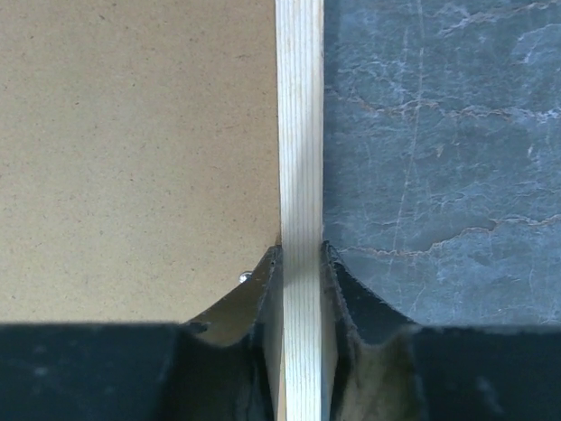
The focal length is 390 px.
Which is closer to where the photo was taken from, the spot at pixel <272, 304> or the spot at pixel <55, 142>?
The spot at pixel <272, 304>.
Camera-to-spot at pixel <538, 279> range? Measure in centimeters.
17.4 cm.
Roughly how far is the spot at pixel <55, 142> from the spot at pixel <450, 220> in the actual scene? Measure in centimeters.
16.1 cm.
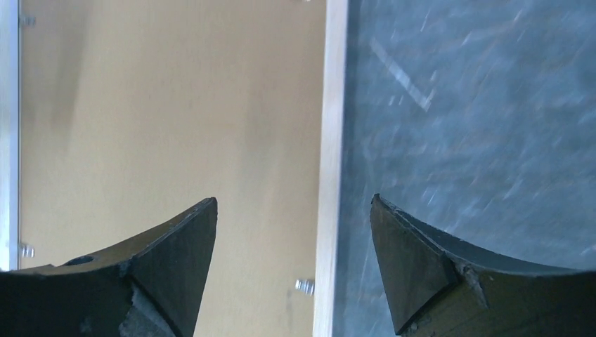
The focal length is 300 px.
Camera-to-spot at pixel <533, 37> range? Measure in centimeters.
21.4 cm.
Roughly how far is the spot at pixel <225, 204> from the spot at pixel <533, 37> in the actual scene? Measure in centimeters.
26.8 cm.
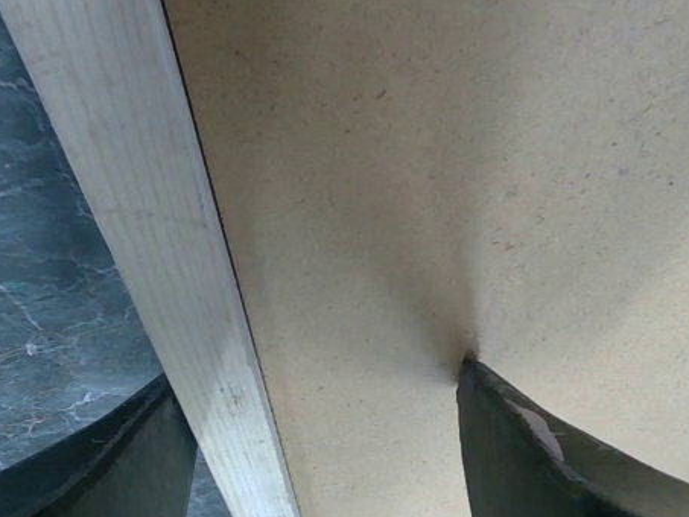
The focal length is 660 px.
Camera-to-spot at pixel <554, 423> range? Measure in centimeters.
10.2 cm.
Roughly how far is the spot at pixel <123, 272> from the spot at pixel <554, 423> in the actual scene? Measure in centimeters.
7.2 cm.
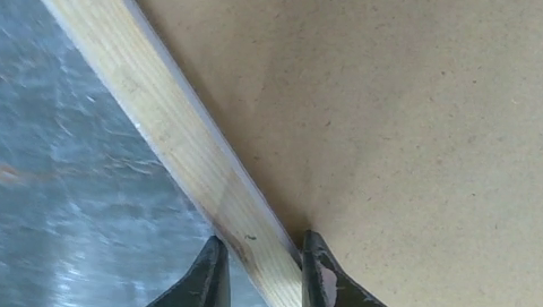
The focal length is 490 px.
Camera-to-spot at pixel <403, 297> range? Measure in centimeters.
16.7 cm.
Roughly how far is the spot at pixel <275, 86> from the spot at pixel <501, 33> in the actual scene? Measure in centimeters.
6.0 cm.
